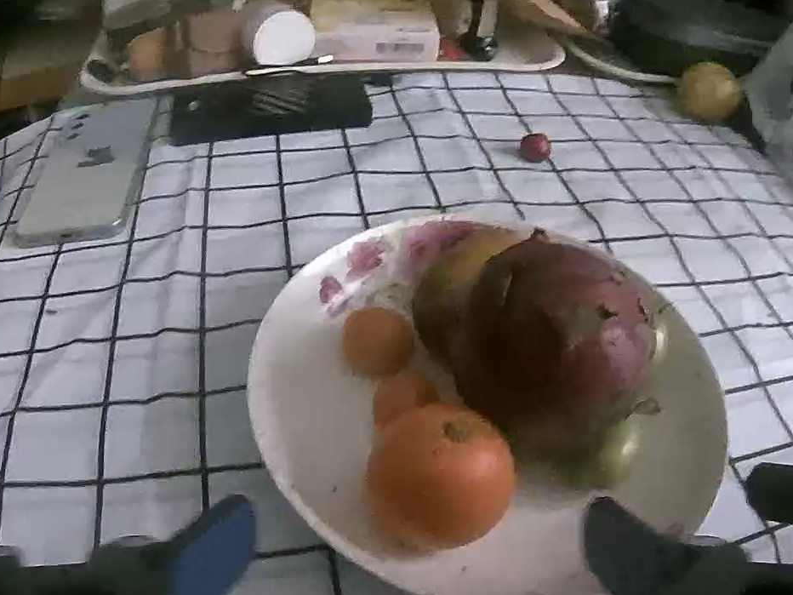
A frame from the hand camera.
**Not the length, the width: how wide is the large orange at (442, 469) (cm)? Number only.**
5.0

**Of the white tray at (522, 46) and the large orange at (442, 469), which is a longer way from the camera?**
white tray

